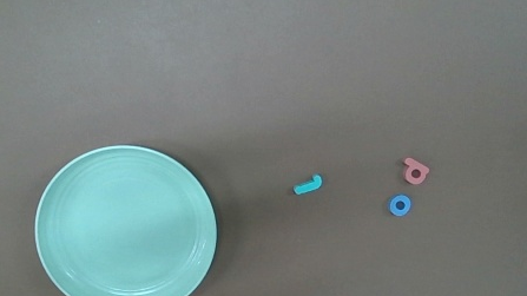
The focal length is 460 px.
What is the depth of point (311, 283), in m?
0.550
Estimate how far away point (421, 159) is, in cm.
52.6
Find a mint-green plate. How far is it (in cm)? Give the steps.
Location: (126, 223)
Opposite edges: (35, 231), (216, 231)
Span in the image = 216 - 35 = 181 px
Physical span ~ 19.6 cm
Distance = focal length * physical span / span in the image = 460 * 19.6 / 181 = 49.8 cm
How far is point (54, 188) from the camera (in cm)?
49.0
